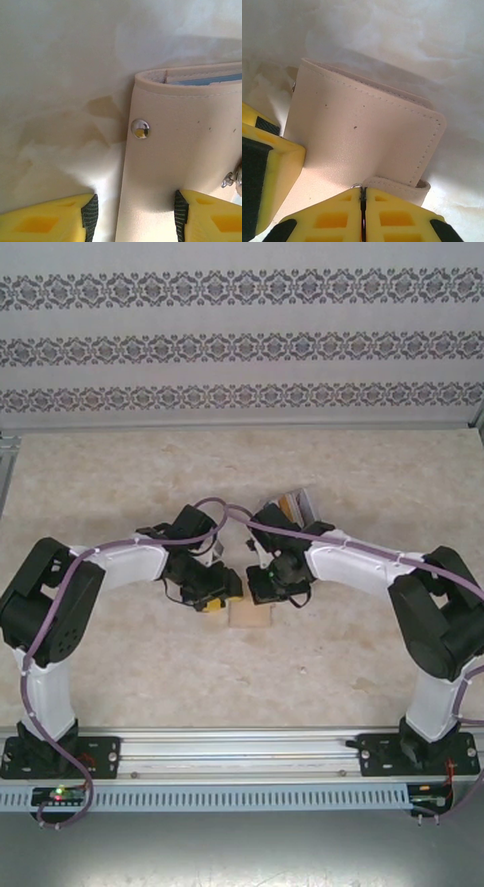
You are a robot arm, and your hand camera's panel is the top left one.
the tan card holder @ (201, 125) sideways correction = Right: 22 mm
